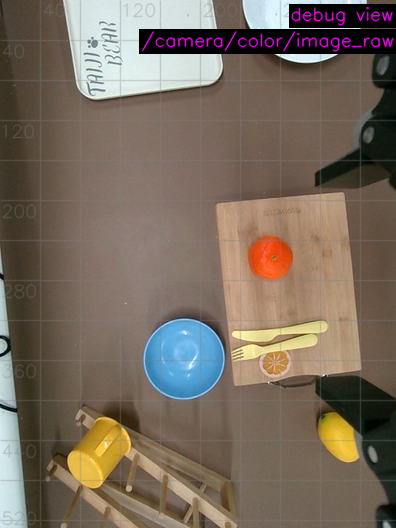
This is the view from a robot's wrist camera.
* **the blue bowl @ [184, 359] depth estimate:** 0.572 meters
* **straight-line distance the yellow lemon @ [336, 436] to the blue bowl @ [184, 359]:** 0.294 meters
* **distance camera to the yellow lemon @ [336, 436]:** 0.547 meters
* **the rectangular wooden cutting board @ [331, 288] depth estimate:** 0.584 meters
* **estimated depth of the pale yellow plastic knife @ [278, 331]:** 0.576 meters
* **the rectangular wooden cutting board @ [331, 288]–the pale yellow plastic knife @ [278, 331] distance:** 0.127 meters
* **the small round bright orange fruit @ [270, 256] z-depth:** 0.518 meters
